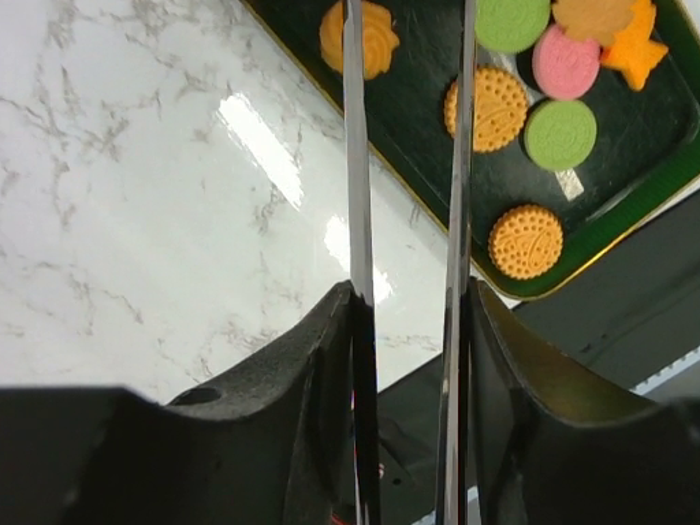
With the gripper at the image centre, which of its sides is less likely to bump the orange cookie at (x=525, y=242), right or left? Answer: left
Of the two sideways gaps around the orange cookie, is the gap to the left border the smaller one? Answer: no
